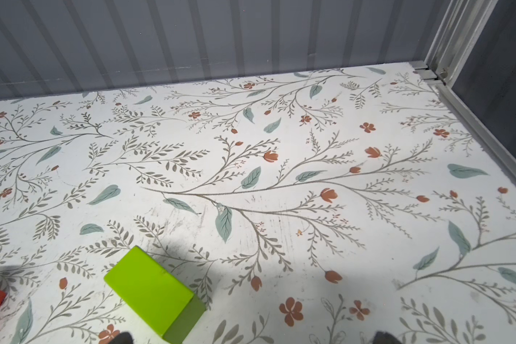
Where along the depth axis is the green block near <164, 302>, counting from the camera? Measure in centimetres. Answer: 15.4 cm
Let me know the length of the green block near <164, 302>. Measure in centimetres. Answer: 6.6 cm
